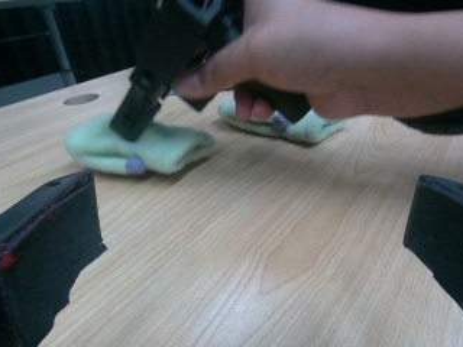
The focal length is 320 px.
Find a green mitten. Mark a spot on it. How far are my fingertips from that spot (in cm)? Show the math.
Where the fingertips would meet: at (249, 194), depth ≈ 11.4 cm
Green mitten: at (168, 148), depth ≈ 23.8 cm
Ahead = object depth - fingertip depth = 23.8 - 11.4 = 12.4 cm
Right of the fingertips ≈ -5.1 cm
Down from the fingertips ≈ -2.7 cm
Distance = √(ahead² + right² + down²) = √(12.4² + (-5.1)² + (-2.7)²) = 13.7 cm
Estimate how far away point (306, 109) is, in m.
0.21
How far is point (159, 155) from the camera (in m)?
0.24
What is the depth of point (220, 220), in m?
0.20
